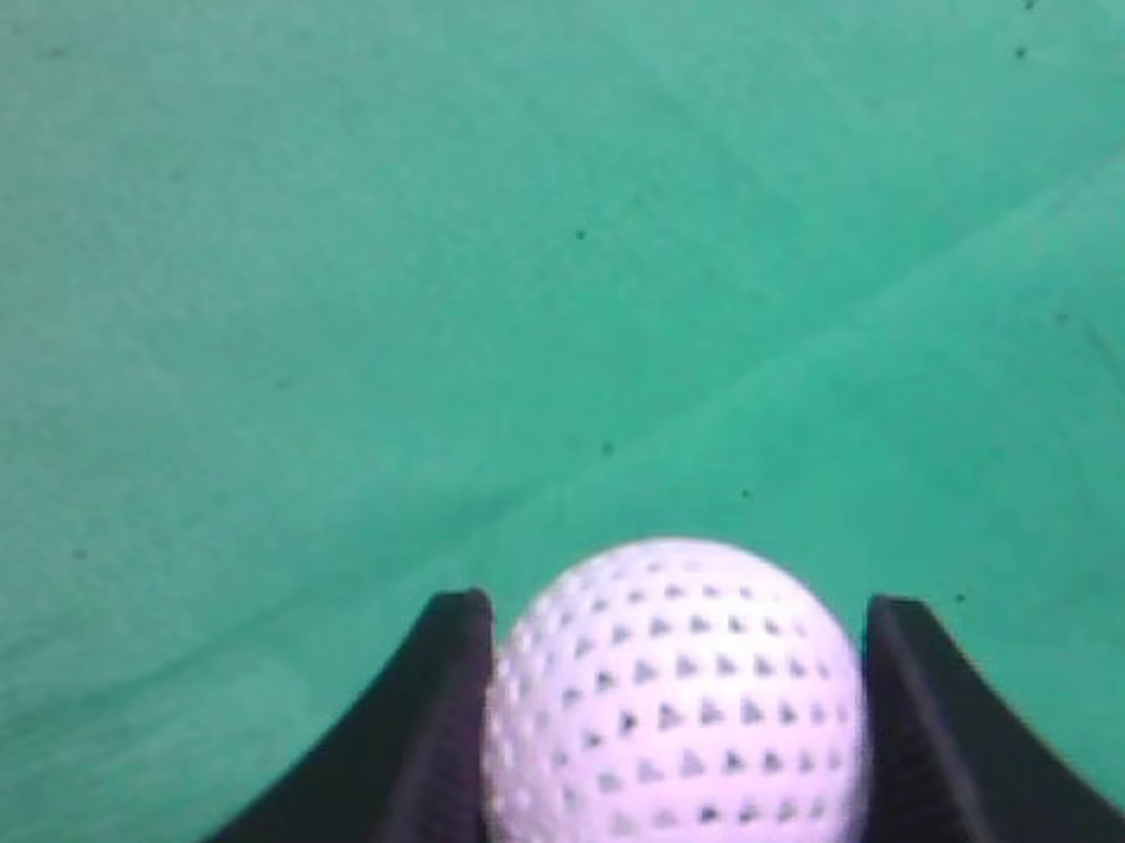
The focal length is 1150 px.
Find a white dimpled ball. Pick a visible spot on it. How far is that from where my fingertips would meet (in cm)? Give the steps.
Where the fingertips would meet: at (686, 691), depth ≈ 12.0 cm
White dimpled ball: at (677, 726), depth ≈ 10.1 cm
Ahead = object depth − fingertip depth = 10.1 − 12.0 = -1.9 cm
Right of the fingertips ≈ -0.1 cm
Down from the fingertips ≈ -0.2 cm
Total distance = √(ahead² + right² + down²) = √((-1.9)² + (-0.1)² + (-0.2)²) = 1.9 cm
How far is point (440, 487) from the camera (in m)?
0.150
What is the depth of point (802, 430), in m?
0.152
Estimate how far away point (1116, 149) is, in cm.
15.3
